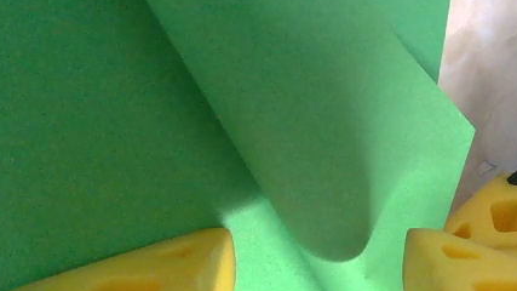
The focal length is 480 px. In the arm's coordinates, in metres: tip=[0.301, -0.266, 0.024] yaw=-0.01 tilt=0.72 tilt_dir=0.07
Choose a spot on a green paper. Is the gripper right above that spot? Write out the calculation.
Green paper: pixel (396, 121)
Going straight down, the gripper lands at: (297, 235)
Gap right in the image ≈ 0.024 m
Gap up in the image ≈ 0.020 m
Image right, in the arm's axes = (cos(yaw), sin(yaw)) = (cos(-0.01), sin(-0.01)) = (1.000, -0.010)
Image up, in the arm's axes = (-sin(yaw), cos(yaw)) = (0.010, 1.000)
Move = gap right · image right + gap up · image up = 0.024 · (1.000, -0.010) + 0.020 · (0.010, 1.000) = (0.024, 0.020) m
Goal = tip + move = (0.301, -0.266) + (0.024, 0.020) = (0.325, -0.246) m
Distance to move = √(0.024² + 0.020²) = 0.031 m
Lined up (within 0.02 m)? 0.031 ≥ 0.02, so no
